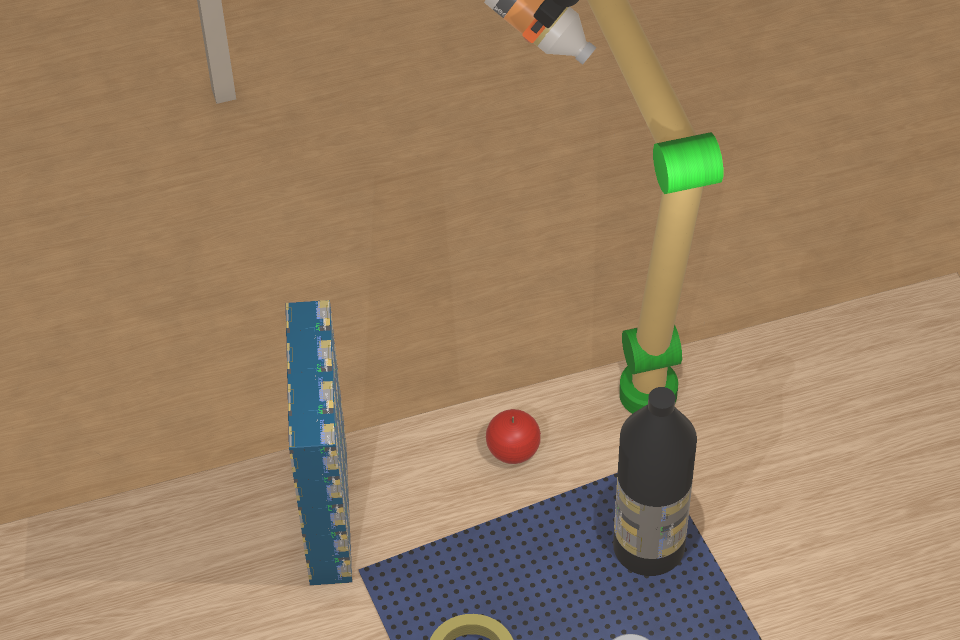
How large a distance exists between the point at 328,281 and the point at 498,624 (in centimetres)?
154.3

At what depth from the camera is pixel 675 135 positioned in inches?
92.63

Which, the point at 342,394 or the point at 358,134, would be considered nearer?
the point at 342,394

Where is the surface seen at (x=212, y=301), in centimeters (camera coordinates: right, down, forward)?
(-49.2, -3.4, 399.5)

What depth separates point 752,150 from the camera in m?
4.201

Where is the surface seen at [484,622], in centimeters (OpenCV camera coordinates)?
(0.5, 35.8, 257.2)

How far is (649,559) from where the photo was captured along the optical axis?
260.5cm

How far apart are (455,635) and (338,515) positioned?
211 mm

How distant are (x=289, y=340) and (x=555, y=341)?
4.851ft

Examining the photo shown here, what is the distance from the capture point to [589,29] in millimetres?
4409

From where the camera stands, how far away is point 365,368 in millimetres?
3897

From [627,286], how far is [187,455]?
2.835ft

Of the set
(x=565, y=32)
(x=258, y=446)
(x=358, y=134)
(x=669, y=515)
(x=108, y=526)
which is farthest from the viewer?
(x=358, y=134)

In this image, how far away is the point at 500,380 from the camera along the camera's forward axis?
387.6 cm

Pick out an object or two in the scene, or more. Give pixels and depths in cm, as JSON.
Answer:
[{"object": "bottle", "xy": [654, 486], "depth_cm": 247.8}]

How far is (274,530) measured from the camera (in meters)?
2.686

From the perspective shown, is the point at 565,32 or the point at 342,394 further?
the point at 342,394

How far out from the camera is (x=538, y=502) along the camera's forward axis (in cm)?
270.2
